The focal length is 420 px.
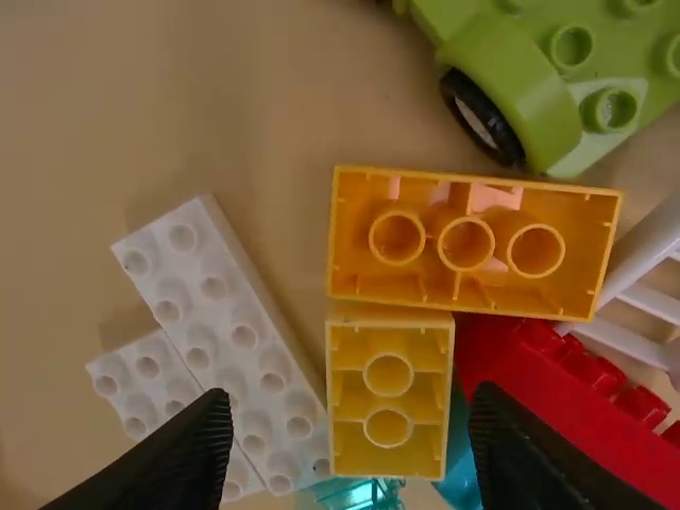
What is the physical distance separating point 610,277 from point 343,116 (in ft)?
0.27

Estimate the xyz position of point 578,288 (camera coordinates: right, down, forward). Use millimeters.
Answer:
(55, 7, 99)

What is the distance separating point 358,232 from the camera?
103 mm

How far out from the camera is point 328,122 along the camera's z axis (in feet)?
0.38

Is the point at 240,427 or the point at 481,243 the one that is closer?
the point at 481,243

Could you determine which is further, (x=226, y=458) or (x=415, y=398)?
(x=415, y=398)

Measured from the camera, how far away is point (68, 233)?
0.434ft

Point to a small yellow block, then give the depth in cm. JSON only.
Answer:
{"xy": [387, 395], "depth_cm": 11.0}

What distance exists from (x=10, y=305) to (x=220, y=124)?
0.10m

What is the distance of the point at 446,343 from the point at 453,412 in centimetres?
2.6

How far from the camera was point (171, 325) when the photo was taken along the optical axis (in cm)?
12.8

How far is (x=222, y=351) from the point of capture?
0.13 metres

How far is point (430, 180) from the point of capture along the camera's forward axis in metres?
0.10

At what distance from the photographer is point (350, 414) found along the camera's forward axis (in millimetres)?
114

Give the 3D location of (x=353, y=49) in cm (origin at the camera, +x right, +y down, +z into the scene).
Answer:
(0.1, -5.6, 11.0)

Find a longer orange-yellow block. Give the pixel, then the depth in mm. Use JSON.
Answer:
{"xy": [468, 241], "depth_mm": 101}

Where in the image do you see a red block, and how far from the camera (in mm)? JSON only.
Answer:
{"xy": [542, 383], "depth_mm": 102}

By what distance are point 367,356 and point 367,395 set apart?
14 mm

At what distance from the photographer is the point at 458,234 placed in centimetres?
10.2

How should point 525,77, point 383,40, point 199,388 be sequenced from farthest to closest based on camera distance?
point 199,388, point 383,40, point 525,77
